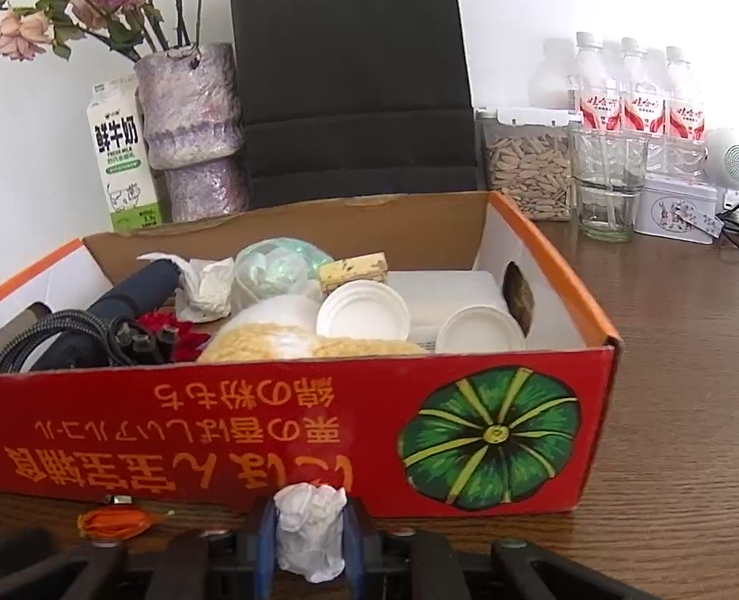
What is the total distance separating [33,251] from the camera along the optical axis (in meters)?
0.787

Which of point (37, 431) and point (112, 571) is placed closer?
point (112, 571)

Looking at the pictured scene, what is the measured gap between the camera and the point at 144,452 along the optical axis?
16.3 cm

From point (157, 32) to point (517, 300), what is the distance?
0.504m

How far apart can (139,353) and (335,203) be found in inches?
6.97

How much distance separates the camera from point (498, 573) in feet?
0.258

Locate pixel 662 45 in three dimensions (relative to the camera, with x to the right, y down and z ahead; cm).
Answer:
(38.5, -34.6, 51.7)

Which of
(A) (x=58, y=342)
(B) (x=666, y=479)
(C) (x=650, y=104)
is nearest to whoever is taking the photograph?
(B) (x=666, y=479)

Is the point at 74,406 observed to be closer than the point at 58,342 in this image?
Yes

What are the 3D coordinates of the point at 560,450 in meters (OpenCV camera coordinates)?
(0.065, 0.047, 0.155)

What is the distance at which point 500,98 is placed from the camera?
1.962 ft

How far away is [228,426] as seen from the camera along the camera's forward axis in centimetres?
15.5

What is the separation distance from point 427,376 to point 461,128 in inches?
16.73

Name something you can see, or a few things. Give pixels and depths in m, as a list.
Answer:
- wooden counter (716, 442): 0.195 m
- red cardboard box (253, 435): 0.157 m
- crumpled white paper wad (311, 537): 0.120 m

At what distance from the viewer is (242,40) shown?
51.3 cm

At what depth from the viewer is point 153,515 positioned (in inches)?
6.74

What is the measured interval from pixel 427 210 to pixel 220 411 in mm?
237

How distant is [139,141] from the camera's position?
0.593 metres
